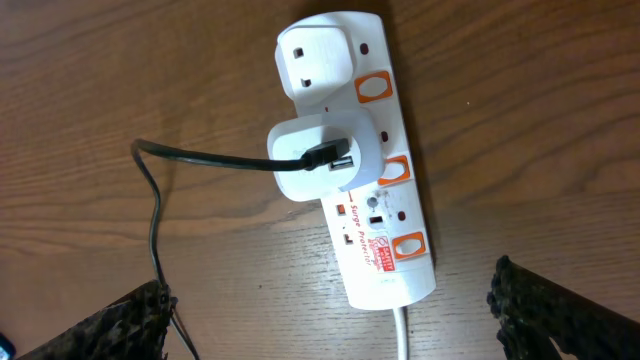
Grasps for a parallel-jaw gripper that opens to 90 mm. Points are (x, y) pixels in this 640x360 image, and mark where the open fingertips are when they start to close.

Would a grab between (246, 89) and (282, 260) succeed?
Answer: Yes

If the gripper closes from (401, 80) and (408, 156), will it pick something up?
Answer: No

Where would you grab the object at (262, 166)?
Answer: [[243, 114], [256, 183]]

